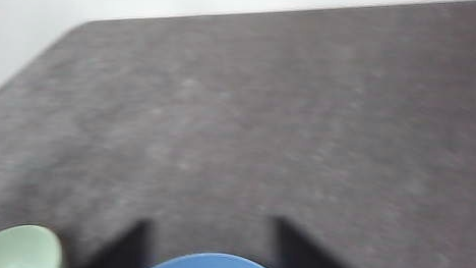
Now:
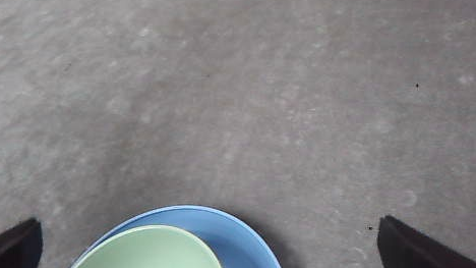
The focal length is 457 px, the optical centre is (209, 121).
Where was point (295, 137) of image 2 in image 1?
[329, 193]
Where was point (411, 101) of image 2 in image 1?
[447, 166]
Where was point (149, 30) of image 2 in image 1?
[193, 81]
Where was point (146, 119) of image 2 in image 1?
[185, 166]
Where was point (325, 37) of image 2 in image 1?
[363, 97]
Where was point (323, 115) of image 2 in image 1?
[358, 174]
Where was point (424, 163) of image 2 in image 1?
[459, 229]
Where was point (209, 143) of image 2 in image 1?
[243, 193]
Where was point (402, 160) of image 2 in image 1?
[436, 224]
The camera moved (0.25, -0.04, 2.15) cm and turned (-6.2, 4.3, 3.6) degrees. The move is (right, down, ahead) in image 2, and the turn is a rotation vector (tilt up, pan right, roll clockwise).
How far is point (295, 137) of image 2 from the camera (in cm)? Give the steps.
Same point in image 1: (329, 193)
Lens distortion: small
With the camera's turn undone = (329, 193) rotated by (6.2, -4.3, -3.6) degrees = (295, 136)
Shift in y = 136 - 137 = -1 px, too small to triangulate
Estimated depth: about 44.1 cm
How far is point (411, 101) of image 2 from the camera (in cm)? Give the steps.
Same point in image 1: (447, 166)
Lens distortion: small
With the camera's turn undone = (447, 166) rotated by (6.2, -4.3, -3.6) degrees = (405, 102)
Shift in x = 405 - 411 = -6 px, too small to triangulate
Estimated depth: about 42.8 cm
